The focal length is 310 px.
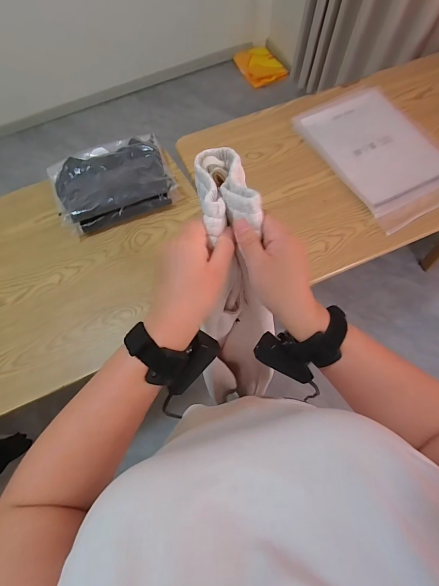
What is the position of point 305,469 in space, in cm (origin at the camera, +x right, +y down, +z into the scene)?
(5.7, 11.7, 20.3)

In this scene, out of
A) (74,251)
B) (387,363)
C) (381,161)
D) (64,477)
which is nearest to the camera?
(64,477)

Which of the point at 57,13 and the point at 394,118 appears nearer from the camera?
the point at 394,118

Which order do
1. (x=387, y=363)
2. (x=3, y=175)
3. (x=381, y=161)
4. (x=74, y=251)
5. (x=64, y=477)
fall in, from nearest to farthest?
(x=64, y=477) → (x=387, y=363) → (x=74, y=251) → (x=381, y=161) → (x=3, y=175)

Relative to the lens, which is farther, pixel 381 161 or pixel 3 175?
pixel 3 175

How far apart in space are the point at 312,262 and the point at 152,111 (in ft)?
6.137

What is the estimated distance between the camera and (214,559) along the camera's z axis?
16.4 cm

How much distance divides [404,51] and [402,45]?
25 millimetres

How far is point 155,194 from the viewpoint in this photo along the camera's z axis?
2.717ft

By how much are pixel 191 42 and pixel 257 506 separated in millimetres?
2806

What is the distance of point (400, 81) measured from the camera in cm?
104.1

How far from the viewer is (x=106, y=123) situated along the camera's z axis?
1.960m

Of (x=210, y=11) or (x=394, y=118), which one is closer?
(x=394, y=118)

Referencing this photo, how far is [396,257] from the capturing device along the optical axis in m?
1.621

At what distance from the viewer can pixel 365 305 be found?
1488 mm

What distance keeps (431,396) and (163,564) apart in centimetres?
28.1

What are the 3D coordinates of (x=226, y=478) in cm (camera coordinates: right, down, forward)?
(0.4, 12.5, 20.7)

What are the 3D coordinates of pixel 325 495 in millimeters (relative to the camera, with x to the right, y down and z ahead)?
(64, 122, 185)

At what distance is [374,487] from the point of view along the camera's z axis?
0.603ft

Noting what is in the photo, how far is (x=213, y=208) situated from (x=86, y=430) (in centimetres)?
23.3

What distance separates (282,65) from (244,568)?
290.0 centimetres

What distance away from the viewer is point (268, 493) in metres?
0.192

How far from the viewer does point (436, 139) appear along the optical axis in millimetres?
984
